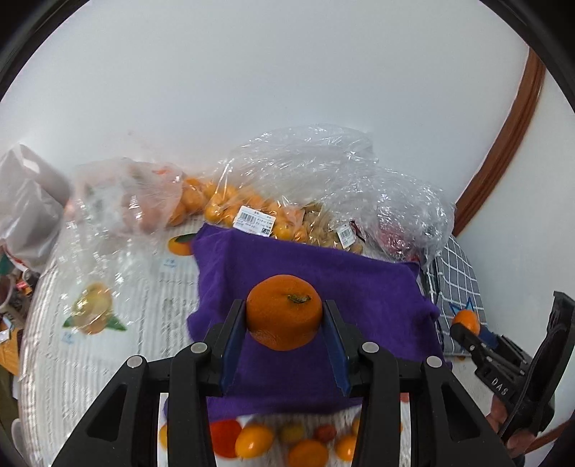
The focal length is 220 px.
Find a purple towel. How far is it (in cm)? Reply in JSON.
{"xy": [323, 287], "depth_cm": 31.4}
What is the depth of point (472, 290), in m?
0.409
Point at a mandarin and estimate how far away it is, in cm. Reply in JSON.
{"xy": [283, 310], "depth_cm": 10.6}
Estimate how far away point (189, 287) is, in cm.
24.9
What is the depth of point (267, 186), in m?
0.346
